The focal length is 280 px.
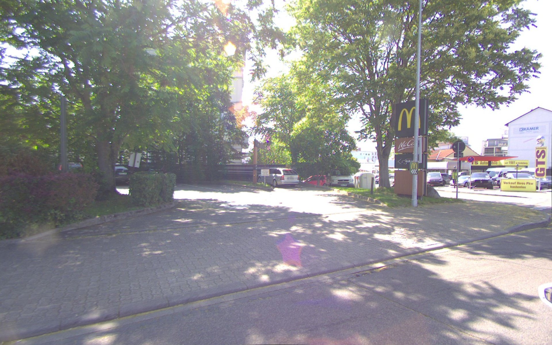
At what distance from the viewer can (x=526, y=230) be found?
8028 mm

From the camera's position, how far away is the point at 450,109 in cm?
1614

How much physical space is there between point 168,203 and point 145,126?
2813mm

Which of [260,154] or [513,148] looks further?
[513,148]

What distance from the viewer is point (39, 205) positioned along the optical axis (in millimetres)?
5567

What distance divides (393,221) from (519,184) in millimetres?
24592

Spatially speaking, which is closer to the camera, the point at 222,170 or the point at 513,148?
the point at 222,170

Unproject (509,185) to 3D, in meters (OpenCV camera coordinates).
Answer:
(20.64, 0.93, 25.31)

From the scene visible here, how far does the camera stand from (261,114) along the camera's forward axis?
27179mm

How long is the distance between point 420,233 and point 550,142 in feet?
247

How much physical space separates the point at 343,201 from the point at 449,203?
4582 millimetres

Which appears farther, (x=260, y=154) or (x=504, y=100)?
(x=260, y=154)

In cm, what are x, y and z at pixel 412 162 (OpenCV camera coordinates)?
(550, -47, 1156)

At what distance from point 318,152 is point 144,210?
643 inches

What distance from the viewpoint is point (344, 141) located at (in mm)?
25004

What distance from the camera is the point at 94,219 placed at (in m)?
6.69

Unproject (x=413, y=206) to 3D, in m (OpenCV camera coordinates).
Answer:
(5.23, 1.18, 10.92)

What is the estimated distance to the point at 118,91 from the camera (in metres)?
6.91

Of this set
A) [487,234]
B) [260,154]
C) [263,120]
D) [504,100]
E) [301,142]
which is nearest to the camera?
[487,234]

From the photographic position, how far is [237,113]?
72.9 ft

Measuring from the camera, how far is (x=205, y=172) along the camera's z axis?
76.3 ft

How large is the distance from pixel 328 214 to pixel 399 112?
725 cm

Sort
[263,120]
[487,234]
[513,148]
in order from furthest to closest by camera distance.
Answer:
1. [513,148]
2. [263,120]
3. [487,234]
